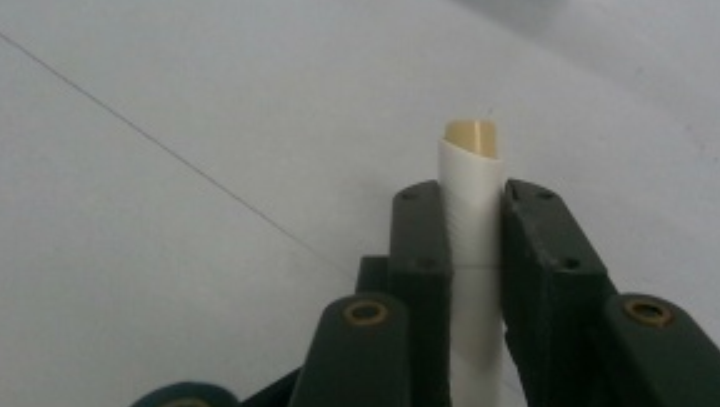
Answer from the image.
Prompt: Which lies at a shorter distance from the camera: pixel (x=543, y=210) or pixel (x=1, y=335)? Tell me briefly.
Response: Pixel (x=543, y=210) is nearer the lens.

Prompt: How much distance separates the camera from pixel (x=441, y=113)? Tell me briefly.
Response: I'd estimate 15.3 cm.

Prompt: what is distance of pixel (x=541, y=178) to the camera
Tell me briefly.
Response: 14.4 cm.

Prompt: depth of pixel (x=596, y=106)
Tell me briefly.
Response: Somewhere near 14.9 cm.

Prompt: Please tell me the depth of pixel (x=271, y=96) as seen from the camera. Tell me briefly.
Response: I'd say 16.0 cm.

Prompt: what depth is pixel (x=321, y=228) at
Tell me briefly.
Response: It's about 14.6 cm away.

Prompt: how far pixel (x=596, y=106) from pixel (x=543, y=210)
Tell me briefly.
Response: Roughly 7.5 cm.

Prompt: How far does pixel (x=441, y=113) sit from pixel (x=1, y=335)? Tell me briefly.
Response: Around 12.6 cm.

